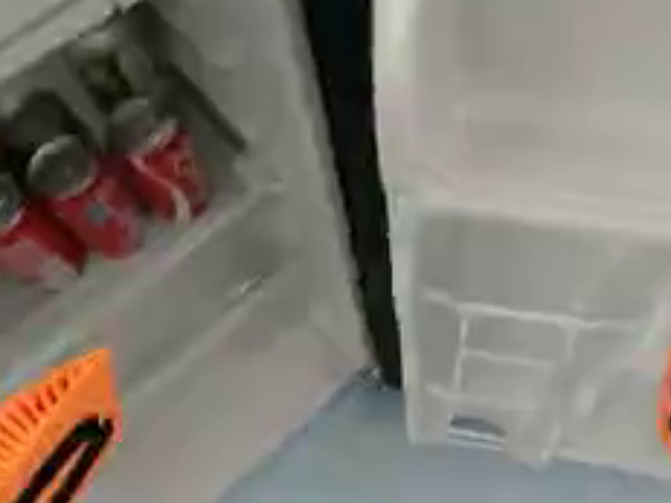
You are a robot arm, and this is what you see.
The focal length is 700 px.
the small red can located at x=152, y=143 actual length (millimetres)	108
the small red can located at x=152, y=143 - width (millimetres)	53
